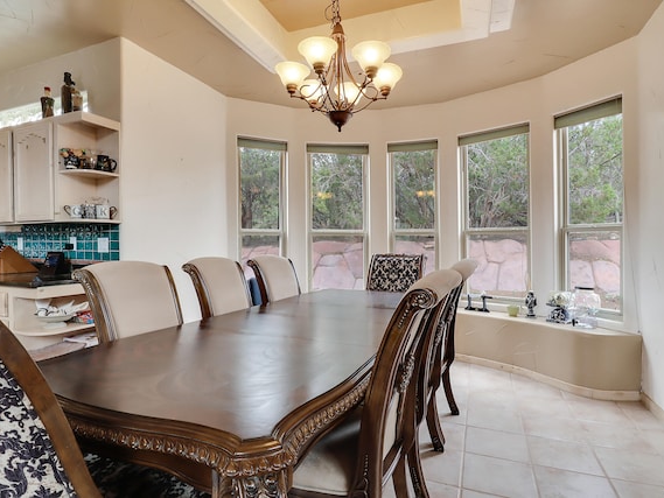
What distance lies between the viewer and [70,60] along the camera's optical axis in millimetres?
3132

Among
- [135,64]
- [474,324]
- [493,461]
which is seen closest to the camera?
[493,461]

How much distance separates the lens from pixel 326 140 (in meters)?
4.36

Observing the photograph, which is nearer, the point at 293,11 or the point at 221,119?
the point at 293,11

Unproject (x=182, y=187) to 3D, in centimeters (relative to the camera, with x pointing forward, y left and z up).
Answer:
(349, 134, 55)

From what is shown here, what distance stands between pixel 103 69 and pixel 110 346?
8.07 feet

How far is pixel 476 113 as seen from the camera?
3.93 meters

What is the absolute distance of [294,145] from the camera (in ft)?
14.3

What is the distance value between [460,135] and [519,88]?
662 mm

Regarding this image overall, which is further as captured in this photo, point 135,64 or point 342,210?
point 342,210

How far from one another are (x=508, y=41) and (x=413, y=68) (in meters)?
0.72

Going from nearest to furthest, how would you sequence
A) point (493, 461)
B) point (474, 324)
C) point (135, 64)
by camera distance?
point (493, 461) < point (135, 64) < point (474, 324)

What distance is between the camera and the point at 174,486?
109 cm

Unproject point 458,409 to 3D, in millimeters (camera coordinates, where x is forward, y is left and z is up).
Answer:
(2738, -873, -1116)

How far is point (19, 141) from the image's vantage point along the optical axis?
118 inches

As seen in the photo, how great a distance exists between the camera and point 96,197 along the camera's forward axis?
301cm

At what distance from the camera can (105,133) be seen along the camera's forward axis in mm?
2967

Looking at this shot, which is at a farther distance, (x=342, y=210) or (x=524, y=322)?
(x=342, y=210)

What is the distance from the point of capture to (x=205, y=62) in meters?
3.23

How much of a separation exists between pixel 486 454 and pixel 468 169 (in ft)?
9.07

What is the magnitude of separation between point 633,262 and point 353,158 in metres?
2.74

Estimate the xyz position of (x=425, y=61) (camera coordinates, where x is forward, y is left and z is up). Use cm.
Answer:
(316, -75, 151)

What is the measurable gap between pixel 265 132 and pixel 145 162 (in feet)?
4.81
